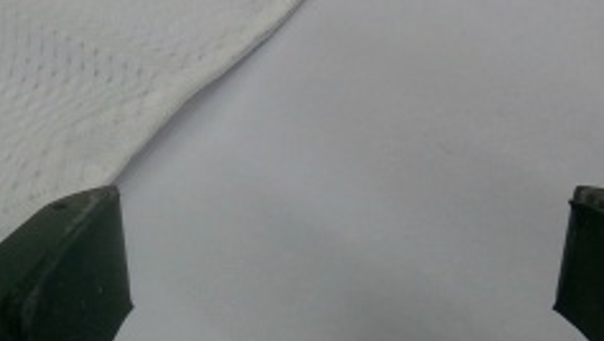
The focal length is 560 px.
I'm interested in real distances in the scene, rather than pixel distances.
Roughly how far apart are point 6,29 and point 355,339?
0.579ft

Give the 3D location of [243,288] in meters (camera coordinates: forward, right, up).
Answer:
(0.153, -0.016, -0.033)

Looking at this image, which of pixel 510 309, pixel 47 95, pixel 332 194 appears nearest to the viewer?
pixel 510 309

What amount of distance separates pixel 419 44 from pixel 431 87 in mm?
20

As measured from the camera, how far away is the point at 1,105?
0.643 feet

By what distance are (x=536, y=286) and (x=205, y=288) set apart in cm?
9.0

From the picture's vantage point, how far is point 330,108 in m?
0.18

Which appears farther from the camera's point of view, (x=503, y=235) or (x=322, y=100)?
(x=322, y=100)

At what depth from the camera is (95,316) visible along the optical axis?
80 mm

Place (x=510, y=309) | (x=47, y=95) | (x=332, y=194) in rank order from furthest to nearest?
(x=47, y=95)
(x=332, y=194)
(x=510, y=309)

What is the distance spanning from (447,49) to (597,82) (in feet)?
0.16

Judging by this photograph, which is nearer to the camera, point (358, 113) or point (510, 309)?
point (510, 309)

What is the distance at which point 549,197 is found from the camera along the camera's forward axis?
6.24 inches

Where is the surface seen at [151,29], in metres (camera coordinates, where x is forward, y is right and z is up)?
(0.208, -0.055, 0.052)

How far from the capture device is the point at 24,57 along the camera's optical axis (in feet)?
0.68

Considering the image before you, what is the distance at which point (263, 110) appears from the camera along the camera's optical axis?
18.5 cm

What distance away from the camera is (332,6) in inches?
8.20

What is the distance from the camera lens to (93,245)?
0.08 metres

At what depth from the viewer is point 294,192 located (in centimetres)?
16.8

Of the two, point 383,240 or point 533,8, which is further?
point 533,8

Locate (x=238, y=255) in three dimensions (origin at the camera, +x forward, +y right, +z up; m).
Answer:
(0.159, -0.018, -0.025)

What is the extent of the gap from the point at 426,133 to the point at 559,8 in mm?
73

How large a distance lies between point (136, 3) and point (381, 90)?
102 mm
